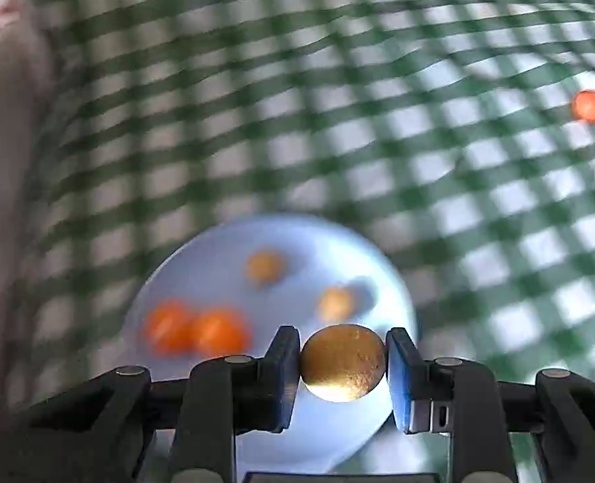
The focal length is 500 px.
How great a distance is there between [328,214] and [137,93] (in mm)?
275

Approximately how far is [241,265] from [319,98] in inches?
8.20

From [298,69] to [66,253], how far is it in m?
0.303

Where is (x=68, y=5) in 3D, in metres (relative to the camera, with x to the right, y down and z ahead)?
(-0.285, -0.279, 0.505)

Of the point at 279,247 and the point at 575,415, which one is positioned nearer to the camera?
the point at 575,415

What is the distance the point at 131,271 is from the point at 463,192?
0.295 metres

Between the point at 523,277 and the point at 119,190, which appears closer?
the point at 523,277

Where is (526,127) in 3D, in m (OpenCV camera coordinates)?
(0.234, -0.117, 0.461)

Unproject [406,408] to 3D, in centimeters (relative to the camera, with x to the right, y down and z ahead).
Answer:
(2.5, 3.9, 10.8)

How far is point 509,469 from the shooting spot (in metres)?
0.062

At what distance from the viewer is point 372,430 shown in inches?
11.33

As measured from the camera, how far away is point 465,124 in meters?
0.468

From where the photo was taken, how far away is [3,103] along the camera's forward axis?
1.260 feet

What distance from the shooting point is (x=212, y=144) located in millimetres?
468

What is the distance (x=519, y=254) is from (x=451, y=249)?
60 mm

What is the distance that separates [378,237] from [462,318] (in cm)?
9.9

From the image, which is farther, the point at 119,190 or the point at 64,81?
the point at 64,81

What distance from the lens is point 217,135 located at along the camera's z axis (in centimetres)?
47.4

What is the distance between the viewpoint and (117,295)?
0.379m

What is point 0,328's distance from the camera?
32.8 cm

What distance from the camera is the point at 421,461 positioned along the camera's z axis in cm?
29.6

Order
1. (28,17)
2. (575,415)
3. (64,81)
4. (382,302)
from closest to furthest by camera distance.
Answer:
(575,415) → (382,302) → (28,17) → (64,81)

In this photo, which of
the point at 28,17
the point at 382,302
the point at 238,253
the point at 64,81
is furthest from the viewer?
the point at 64,81
